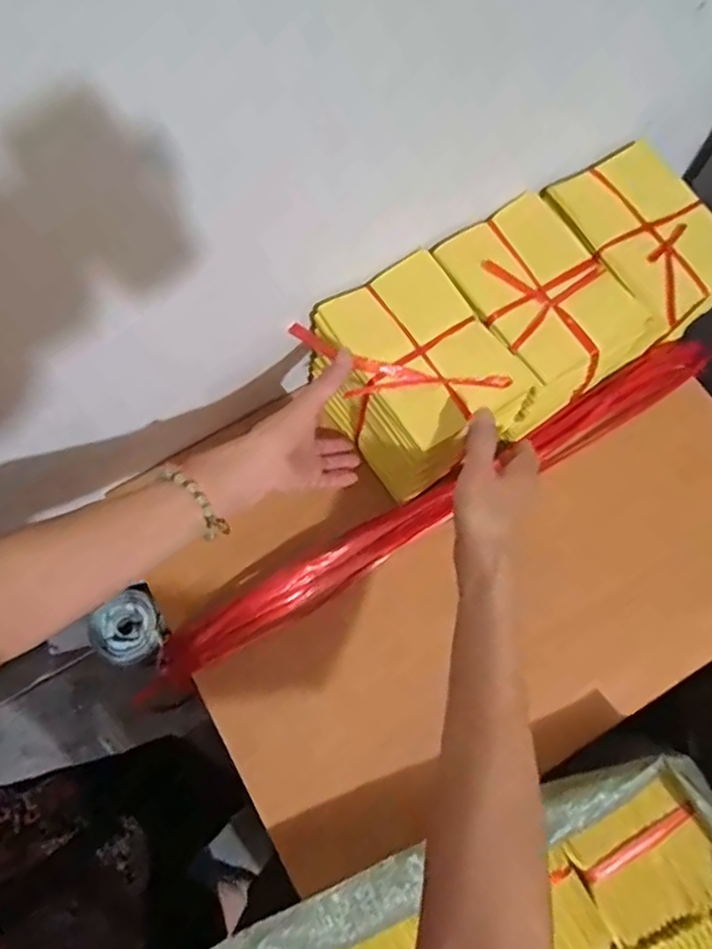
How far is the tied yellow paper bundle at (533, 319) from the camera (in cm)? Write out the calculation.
Edges: (491, 218), (599, 382)
Actual size: about 19.0 cm
Apparent size = sqrt((599 - 491)^2 + (382 - 218)^2) = 196 px
Focal length: about 620 px
Distance from the camera = focal length * actual size / apparent size = 620 * 19.0 / 196 = 60.1 cm
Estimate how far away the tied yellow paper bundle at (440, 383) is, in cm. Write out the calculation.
Edges: (328, 298), (457, 463)
Actual size: about 19.5 cm
Apparent size = sqrt((457 - 328)^2 + (463 - 298)^2) = 209 px
Distance from the camera = focal length * actual size / apparent size = 620 * 19.5 / 209 = 57.8 cm
